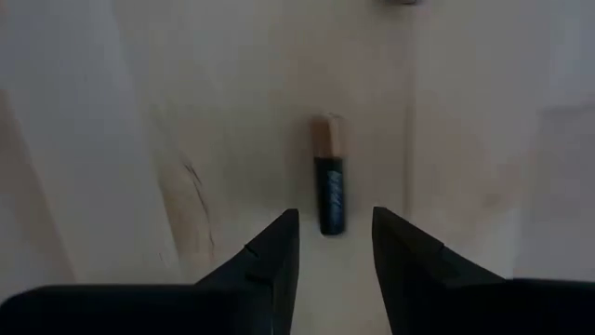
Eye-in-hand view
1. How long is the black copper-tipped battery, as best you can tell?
roughly 4.3 cm
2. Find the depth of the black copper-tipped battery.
roughly 10.4 cm
